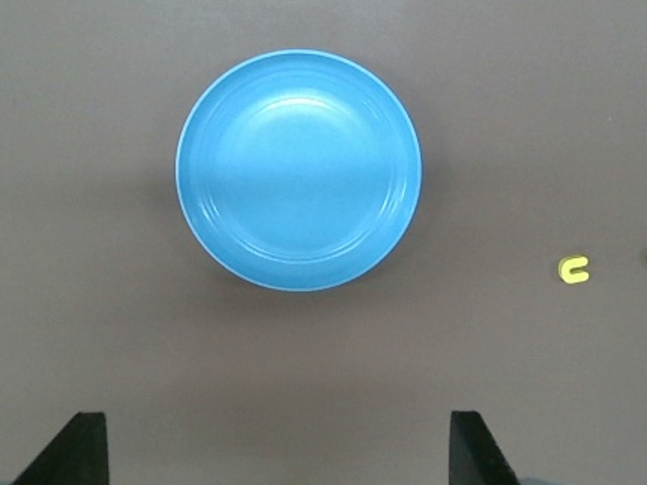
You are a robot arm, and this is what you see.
Query: Determine, in the wrist camera frame, whether the TCP must shift up or down to point straight at the blue plate seen at (300, 167).
Result: up
Query: The blue plate seen at (300, 167) is how far from the camera? (Unit: inches)
Result: 18.9 in
